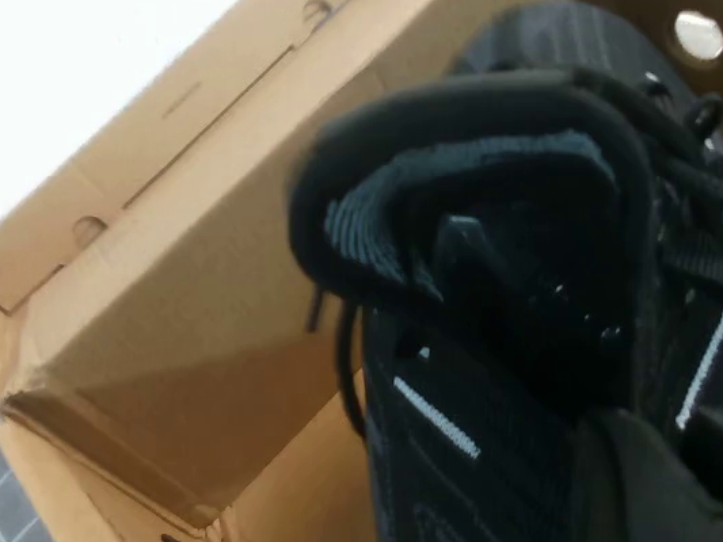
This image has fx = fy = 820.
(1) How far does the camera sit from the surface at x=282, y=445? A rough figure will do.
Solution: 0.36 m
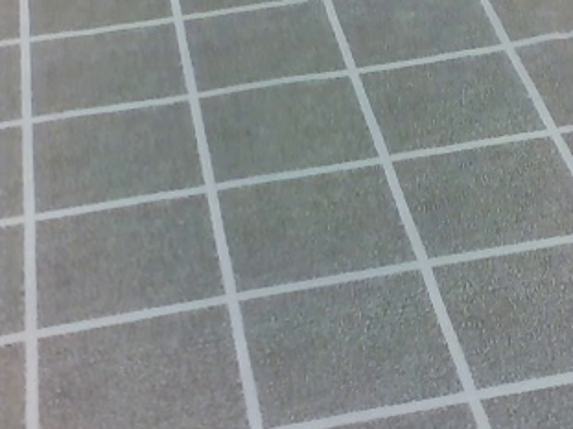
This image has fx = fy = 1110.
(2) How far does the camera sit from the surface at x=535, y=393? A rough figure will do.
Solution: 0.25 m
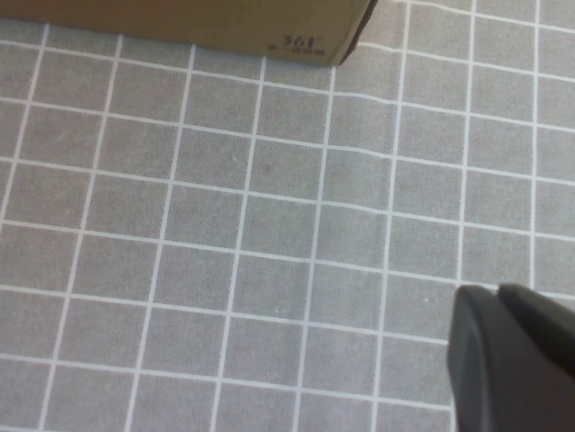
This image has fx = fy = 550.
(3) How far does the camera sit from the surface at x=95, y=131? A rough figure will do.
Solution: 0.36 m
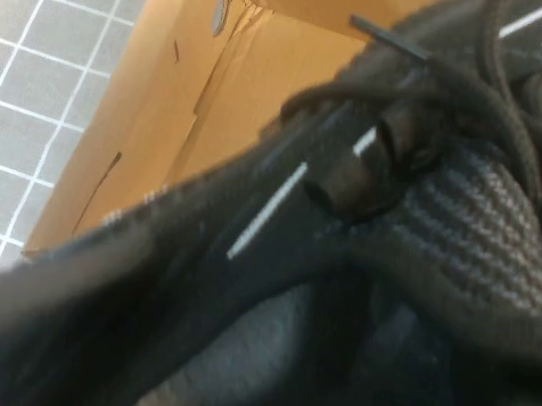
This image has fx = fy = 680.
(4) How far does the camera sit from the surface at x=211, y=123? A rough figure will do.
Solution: 0.40 m
